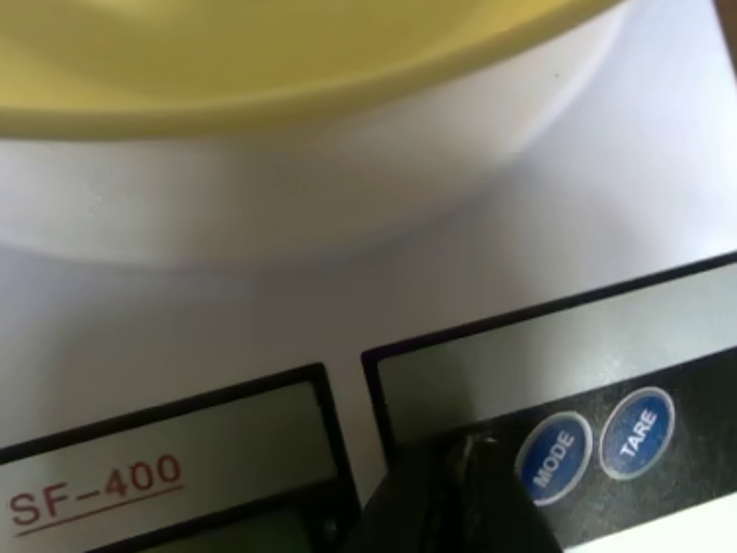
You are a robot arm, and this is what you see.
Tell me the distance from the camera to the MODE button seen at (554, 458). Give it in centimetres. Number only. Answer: 9.7
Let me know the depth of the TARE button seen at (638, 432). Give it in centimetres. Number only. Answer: 9.8
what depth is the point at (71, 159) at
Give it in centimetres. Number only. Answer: 8.9
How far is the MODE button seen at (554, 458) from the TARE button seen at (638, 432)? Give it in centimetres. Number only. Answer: 1.5
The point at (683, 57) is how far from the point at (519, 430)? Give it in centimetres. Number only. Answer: 6.7
